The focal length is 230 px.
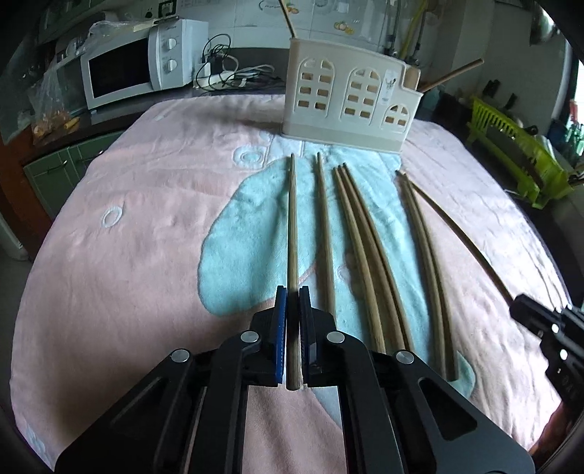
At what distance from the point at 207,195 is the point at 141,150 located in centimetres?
16.2

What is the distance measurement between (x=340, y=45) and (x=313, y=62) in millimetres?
41

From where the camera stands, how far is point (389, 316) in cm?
14.1

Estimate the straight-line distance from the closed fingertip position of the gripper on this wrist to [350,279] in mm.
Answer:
51

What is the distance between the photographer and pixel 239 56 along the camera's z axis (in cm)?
72.0

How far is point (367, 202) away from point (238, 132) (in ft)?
0.665

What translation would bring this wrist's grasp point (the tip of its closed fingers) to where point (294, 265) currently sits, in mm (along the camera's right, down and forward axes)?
(0, -15, 16)

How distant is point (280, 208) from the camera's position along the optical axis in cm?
19.6

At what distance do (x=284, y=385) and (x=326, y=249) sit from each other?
103mm

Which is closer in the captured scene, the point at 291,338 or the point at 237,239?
the point at 291,338

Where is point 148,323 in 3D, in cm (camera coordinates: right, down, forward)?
(-9.5, 5.7, 11.6)

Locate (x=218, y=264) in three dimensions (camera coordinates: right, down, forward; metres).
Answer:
(-0.054, 0.021, 0.153)

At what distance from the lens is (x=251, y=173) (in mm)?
227

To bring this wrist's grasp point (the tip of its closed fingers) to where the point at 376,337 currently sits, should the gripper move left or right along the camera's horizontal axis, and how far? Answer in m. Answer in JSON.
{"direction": "right", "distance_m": 0.053}

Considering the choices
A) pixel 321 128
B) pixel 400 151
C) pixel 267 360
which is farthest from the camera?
pixel 400 151

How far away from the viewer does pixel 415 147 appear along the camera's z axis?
1.139 feet

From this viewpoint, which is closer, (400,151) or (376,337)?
(376,337)

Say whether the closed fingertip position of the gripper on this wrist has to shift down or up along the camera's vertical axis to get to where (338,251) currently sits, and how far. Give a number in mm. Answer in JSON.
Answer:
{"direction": "up", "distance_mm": 22}

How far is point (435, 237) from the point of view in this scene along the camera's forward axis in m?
0.199

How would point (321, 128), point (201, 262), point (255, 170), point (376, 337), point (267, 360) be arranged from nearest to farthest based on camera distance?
1. point (267, 360)
2. point (376, 337)
3. point (201, 262)
4. point (255, 170)
5. point (321, 128)

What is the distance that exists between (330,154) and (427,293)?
0.201 m

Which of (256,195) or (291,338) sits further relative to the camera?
(256,195)

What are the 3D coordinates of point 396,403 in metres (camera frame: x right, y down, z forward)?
(0.033, 0.055, 0.052)

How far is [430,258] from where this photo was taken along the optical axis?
0.574 ft

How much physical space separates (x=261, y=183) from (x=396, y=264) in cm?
14.6

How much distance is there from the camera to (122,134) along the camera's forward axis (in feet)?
0.941

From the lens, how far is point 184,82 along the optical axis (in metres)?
0.522
